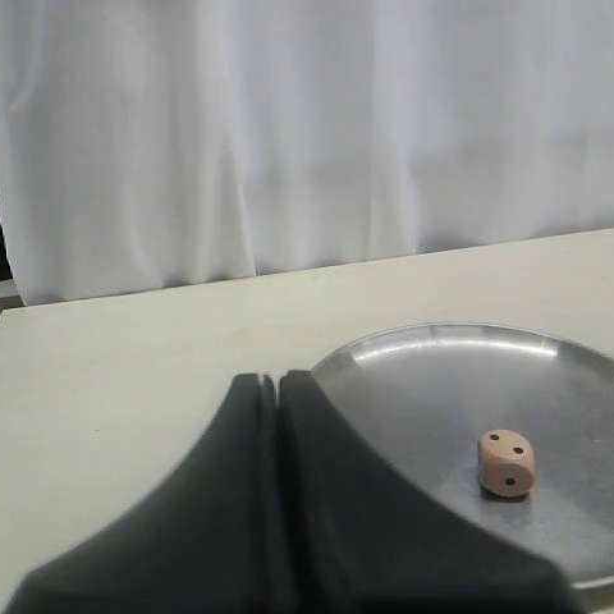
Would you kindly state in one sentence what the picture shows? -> The picture shows a dark gripper near a round metal plate holding a wooden die on a light-coloured table, with a white curtain in the background.
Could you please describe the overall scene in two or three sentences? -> A round, shiny metal plate rests on a pale tabletop, with a small wooden die lying on it. The dark fingers of a gripper extend into the view from the bottom edge. A white curtain hangs behind the table.
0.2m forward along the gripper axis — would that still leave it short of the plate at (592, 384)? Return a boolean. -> true
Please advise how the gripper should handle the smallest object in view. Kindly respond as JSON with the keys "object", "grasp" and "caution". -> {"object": "wooden die", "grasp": "Close the fingers gently on two opposite side faces and lift straight up.", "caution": "Avoid pressing the fingertips against the metal surface beneath it."}
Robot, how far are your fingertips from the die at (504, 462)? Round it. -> 0.30m
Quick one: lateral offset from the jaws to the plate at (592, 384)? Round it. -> right 0.23m
